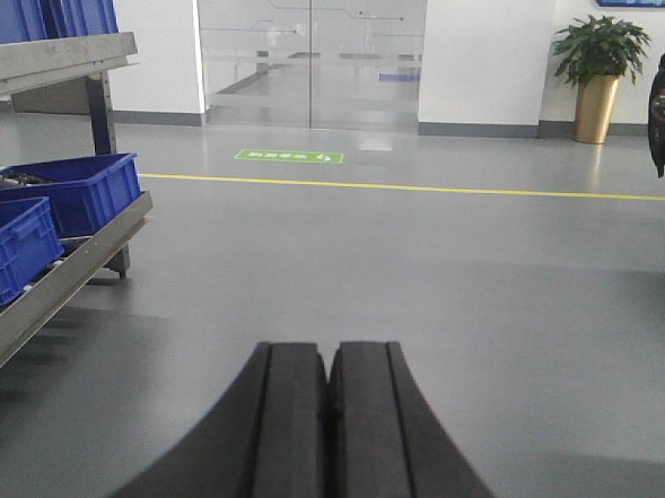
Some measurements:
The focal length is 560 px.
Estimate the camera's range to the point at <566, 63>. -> 4.284 meters
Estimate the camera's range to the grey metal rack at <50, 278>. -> 1.358 meters
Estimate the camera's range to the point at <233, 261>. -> 2.277 meters
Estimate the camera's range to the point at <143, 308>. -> 1.929 meters
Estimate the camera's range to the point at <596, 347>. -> 1.784 meters
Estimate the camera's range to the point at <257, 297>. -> 2.013 meters
